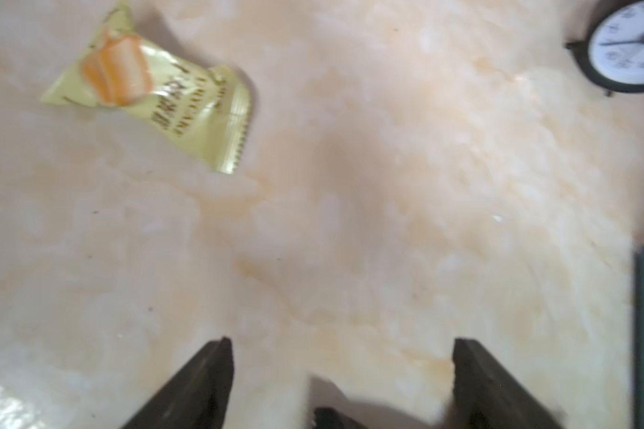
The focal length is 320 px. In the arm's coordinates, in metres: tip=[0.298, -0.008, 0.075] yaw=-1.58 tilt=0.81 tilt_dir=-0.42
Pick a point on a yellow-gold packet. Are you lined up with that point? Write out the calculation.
Yellow-gold packet: pixel (127, 75)
Going straight down, the gripper lands at: (287, 323)
Error right in the picture ≈ -0.076 m
Error up in the picture ≈ 0.094 m
Picture right, in the arm's axes = (cos(yaw), sin(yaw)) = (cos(-1.58), sin(-1.58)) = (-0.009, -1.000)
Picture up, in the arm's axes = (-sin(yaw), cos(yaw)) = (1.000, -0.009)
Move = error right × picture right + error up × picture up = -0.076 × (-0.009, -1.000) + 0.094 × (1.000, -0.009) = (0.095, 0.075) m
Target = tip + move = (0.298, -0.008) + (0.095, 0.075) = (0.393, 0.067) m
Length of the move = √(0.095² + 0.075²) = 0.121 m
Lined up (within 0.02 m)? 0.121 ≥ 0.02, so no
